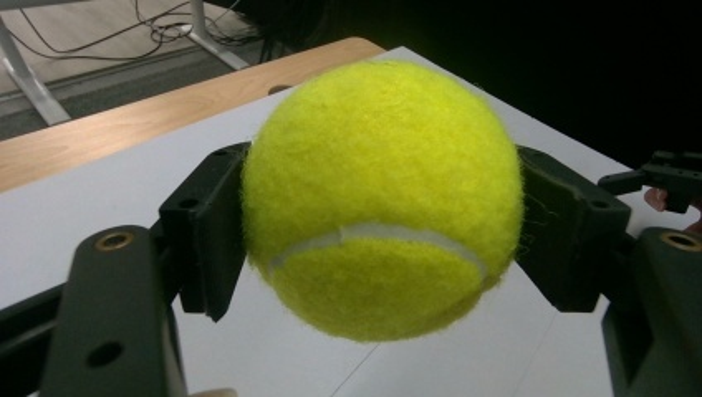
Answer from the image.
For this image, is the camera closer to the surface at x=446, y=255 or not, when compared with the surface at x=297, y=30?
Yes.

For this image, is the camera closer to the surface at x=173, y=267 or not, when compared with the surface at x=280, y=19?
Yes.

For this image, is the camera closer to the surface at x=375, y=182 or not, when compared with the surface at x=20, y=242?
Yes.

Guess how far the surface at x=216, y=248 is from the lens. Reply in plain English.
That's 0.08 m.

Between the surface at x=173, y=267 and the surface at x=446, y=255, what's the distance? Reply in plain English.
They're about 0.06 m apart.

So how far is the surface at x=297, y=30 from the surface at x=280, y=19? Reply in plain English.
The distance is about 0.14 m.

